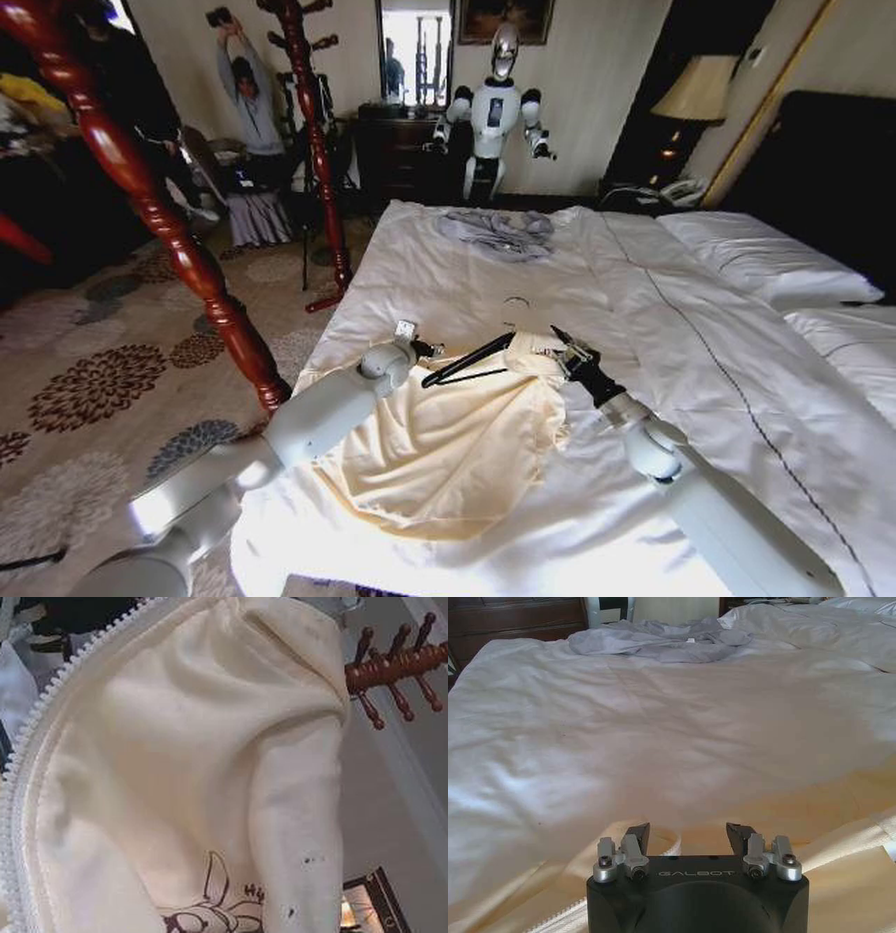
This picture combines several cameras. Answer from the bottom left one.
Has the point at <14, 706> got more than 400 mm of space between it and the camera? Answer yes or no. Yes
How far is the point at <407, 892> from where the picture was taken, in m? 3.469
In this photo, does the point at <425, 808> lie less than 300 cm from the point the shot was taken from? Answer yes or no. No
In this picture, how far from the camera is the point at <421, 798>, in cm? 382.9
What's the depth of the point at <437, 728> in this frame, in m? 3.498
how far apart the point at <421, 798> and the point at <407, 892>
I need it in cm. 74.6
